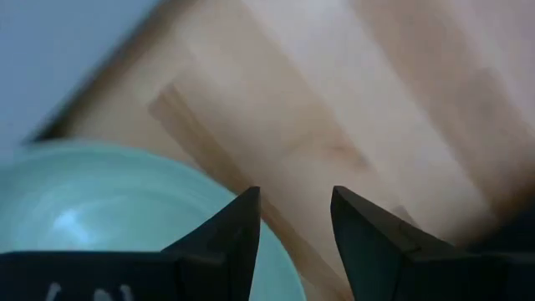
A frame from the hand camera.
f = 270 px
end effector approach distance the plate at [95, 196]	0.07 meters
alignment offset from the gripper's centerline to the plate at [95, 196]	0.14 meters to the left; 0.04 meters down
